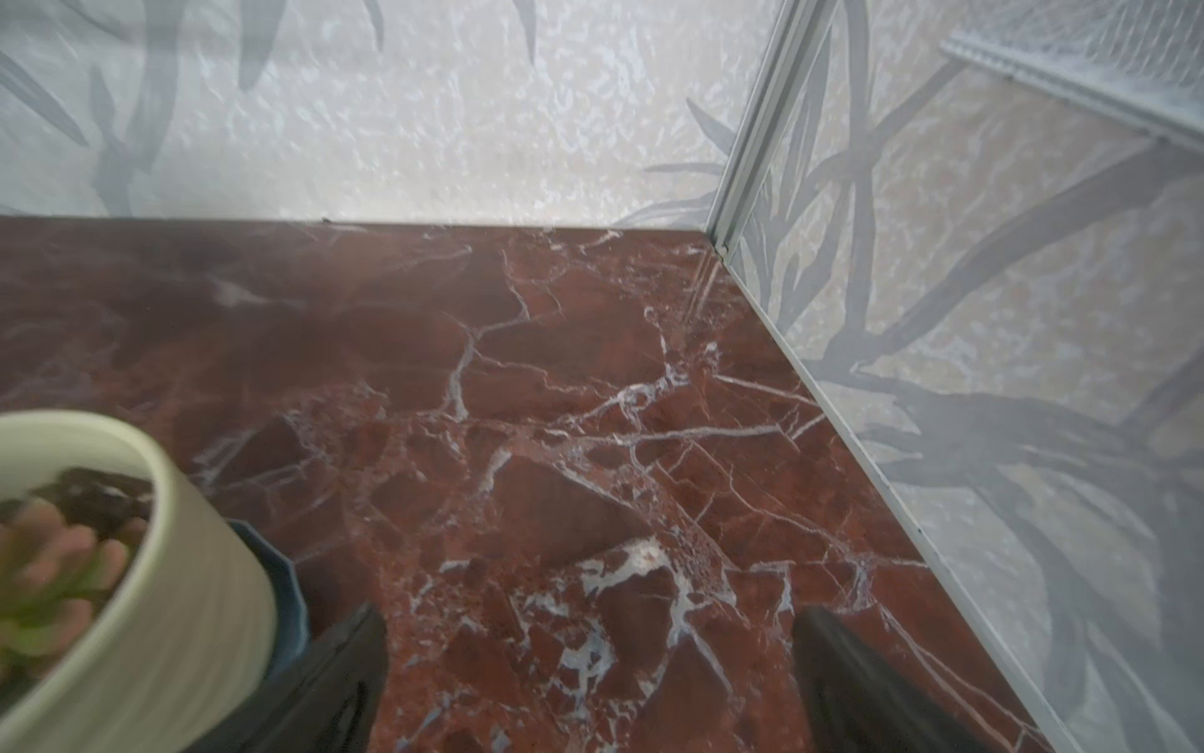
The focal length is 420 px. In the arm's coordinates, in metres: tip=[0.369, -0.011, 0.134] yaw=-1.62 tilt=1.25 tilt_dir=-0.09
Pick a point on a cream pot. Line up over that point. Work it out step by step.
Cream pot: at (149, 587)
Going straight down, the gripper lands at: (556, 721)
Offset right in the image ≈ -0.113 m
Offset up in the image ≈ 0.009 m
Image right, in the arm's axes = (cos(yaw), sin(yaw)) = (cos(-1.62), sin(-1.62)) = (-0.049, -0.999)
Image up, in the arm's axes = (-sin(yaw), cos(yaw)) = (0.999, -0.049)
Move = offset right × image right + offset up × image up = -0.113 × (-0.049, -0.999) + 0.009 × (0.999, -0.049) = (0.015, 0.112) m
Goal = tip + move = (0.369, -0.011) + (0.015, 0.112) = (0.384, 0.101) m
Distance to move = √(0.015² + 0.112²) = 0.113 m
Already lined up (within 0.02 m)? 0.113 ≥ 0.02, so no
